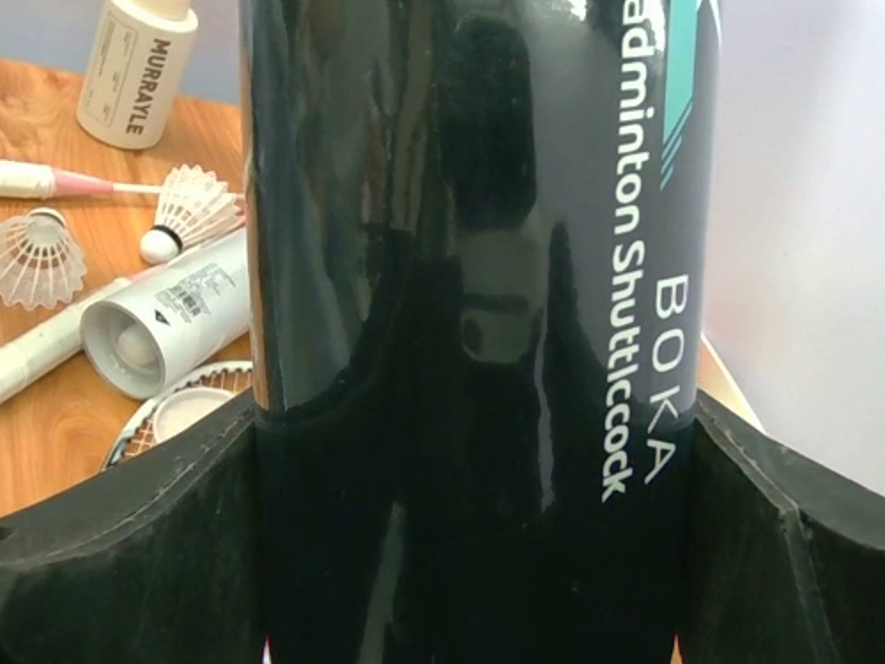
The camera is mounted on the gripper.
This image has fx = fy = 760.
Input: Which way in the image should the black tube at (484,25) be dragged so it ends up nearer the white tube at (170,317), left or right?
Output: Left
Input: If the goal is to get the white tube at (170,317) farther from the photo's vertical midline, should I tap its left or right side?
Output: Right
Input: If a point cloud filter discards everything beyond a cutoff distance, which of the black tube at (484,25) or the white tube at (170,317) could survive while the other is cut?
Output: The black tube
